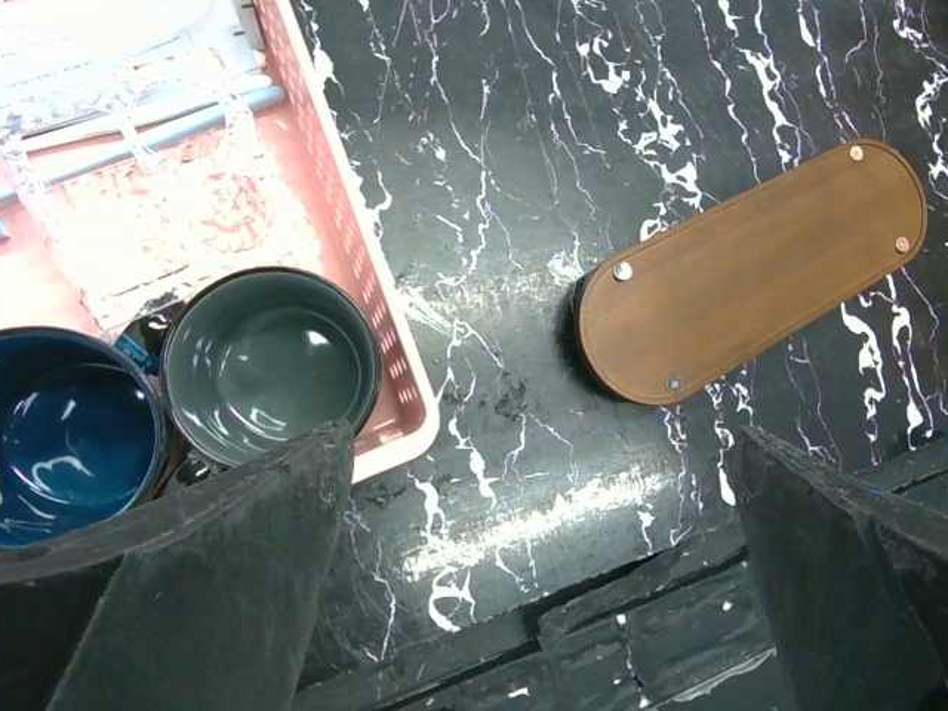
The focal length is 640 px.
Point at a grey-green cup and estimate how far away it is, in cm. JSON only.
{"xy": [271, 365], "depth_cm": 32.0}
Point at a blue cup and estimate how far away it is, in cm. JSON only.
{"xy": [37, 430], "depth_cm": 30.6}
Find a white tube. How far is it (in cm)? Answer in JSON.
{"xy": [82, 31], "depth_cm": 31.7}
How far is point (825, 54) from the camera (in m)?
0.506
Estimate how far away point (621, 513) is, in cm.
41.3
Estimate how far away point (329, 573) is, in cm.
35.7
